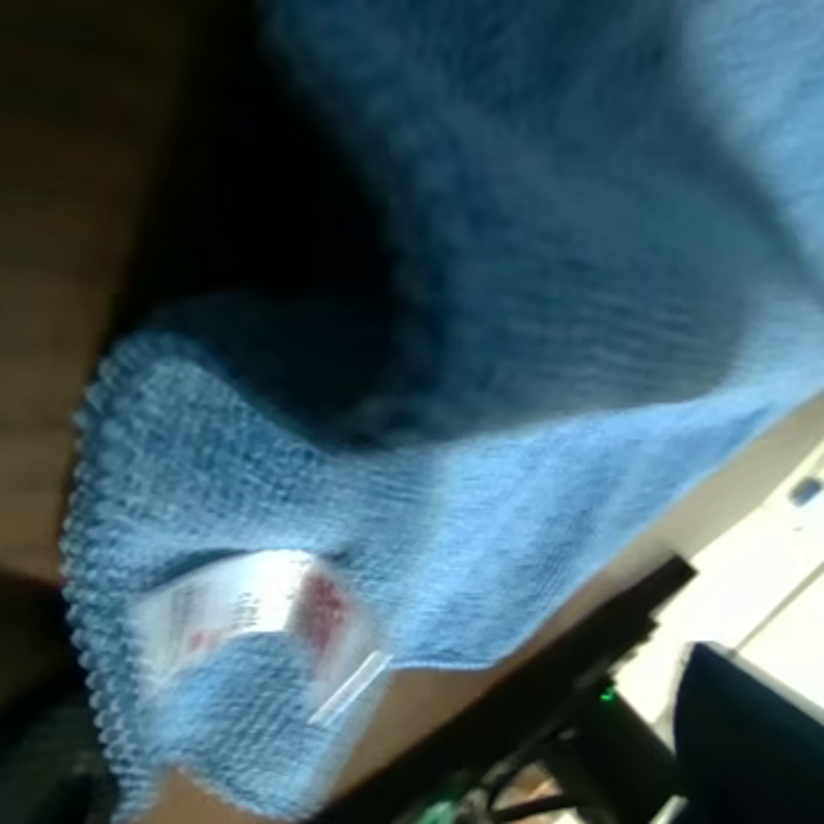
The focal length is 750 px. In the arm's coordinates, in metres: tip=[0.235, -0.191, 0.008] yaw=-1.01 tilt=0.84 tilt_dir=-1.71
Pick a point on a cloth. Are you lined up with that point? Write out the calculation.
Cloth: pixel (676, 175)
Going straight down, the gripper lands at: (320, 594)
Error right in the image ≈ 0.063 m
Error up in the image ≈ 0.037 m
Image right, in the arm's axes = (cos(yaw), sin(yaw)) = (cos(-1.01), sin(-1.01)) = (0.532, -0.847)
Image up, in the arm's axes = (-sin(yaw), cos(yaw)) = (0.847, 0.532)
Move = error right × image right + error up × image up = 0.063 × (0.532, -0.847) + 0.037 × (0.847, 0.532) = (0.065, -0.034) m
Goal = tip + move = (0.235, -0.191) + (0.065, -0.034) = (0.300, -0.225) m
Length of the move = √(0.065² + (-0.034)²) = 0.073 m
Lined up (within 0.02 m)? 0.073 ≥ 0.02, so no
